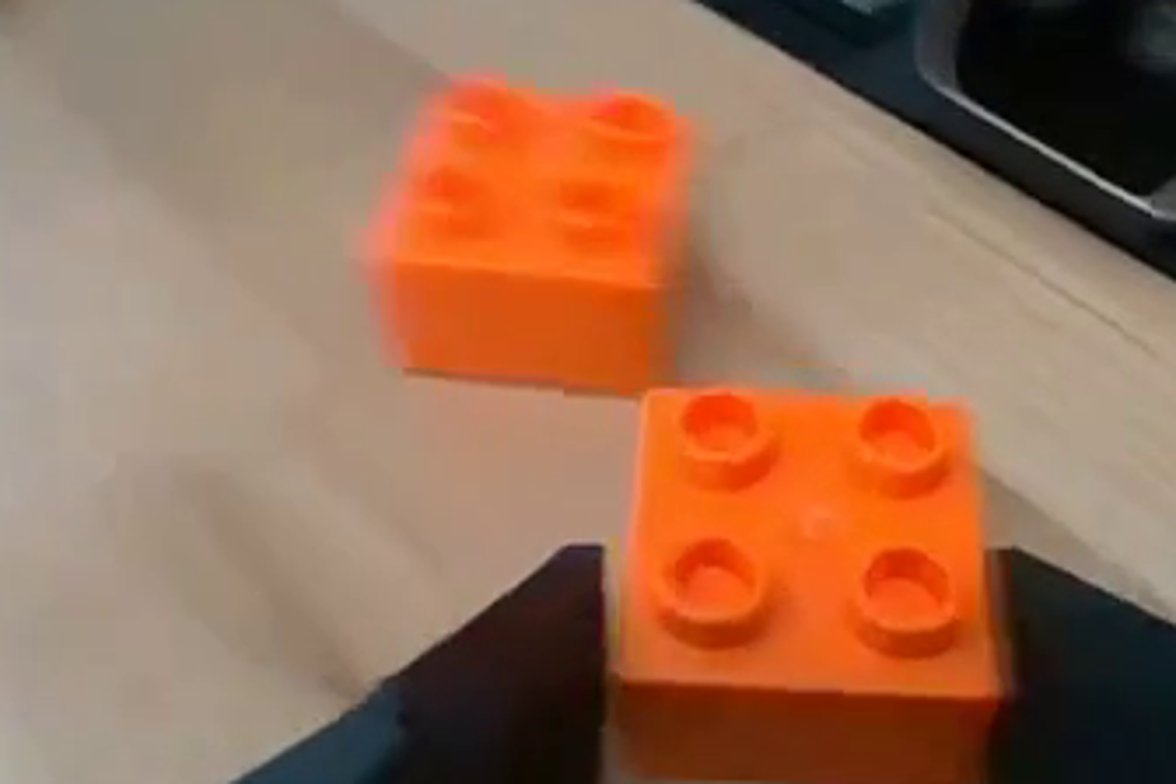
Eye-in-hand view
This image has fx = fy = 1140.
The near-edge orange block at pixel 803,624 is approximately 3.2 centimetres in width.
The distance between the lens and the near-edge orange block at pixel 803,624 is 9.5 centimetres.
